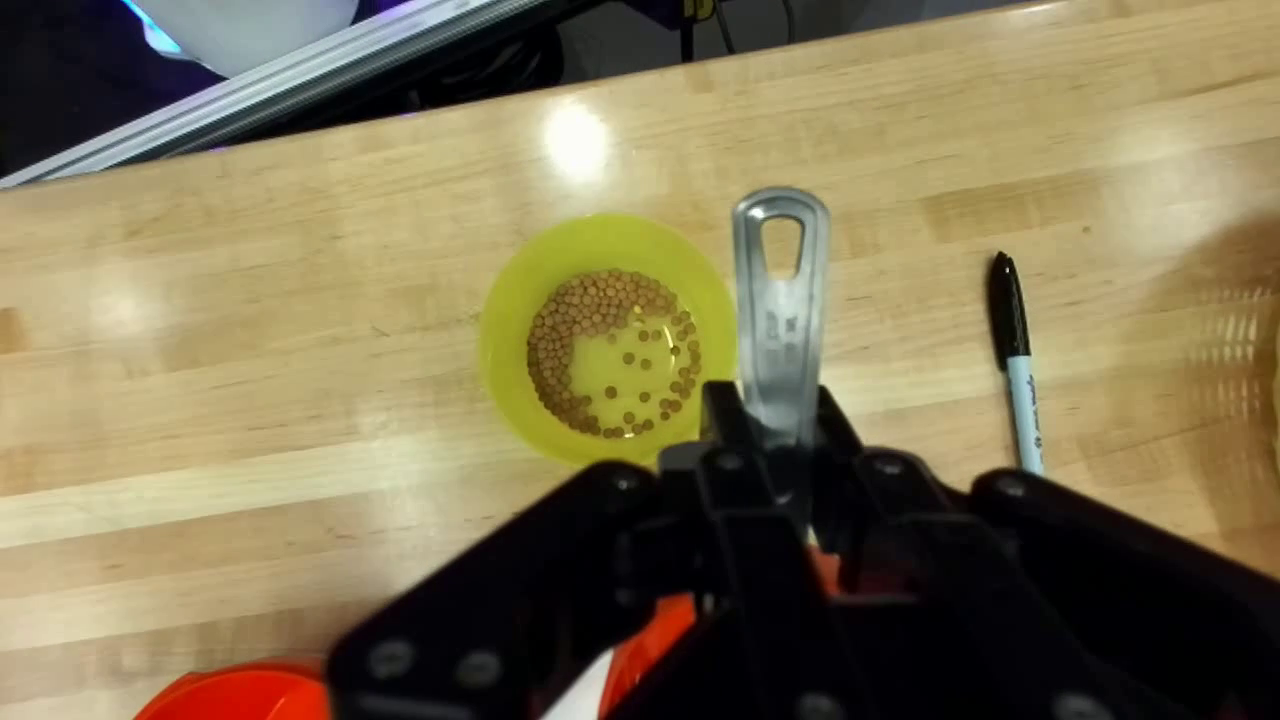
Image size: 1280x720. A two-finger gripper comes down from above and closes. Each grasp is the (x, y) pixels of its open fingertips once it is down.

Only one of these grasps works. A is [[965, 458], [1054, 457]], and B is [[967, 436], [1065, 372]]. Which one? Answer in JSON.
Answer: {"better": "B", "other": "off_balance"}

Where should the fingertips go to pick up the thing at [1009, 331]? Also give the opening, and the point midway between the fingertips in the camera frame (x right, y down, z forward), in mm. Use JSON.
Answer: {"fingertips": [[972, 358], [1052, 355]], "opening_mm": 38, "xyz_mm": [180, -1, 356]}

